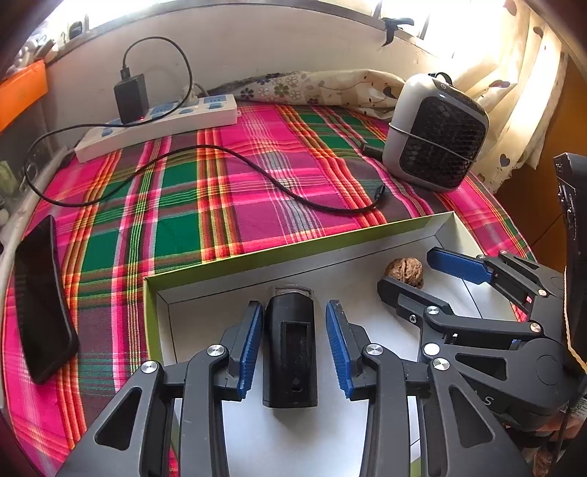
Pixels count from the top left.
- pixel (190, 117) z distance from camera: 235 mm
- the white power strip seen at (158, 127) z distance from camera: 226 mm
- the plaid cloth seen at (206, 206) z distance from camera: 175 mm
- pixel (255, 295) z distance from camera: 137 mm
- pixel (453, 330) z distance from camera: 82 mm
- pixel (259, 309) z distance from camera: 111 mm
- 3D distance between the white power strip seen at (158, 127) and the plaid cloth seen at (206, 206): 170 mm
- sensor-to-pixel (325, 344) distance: 125 mm
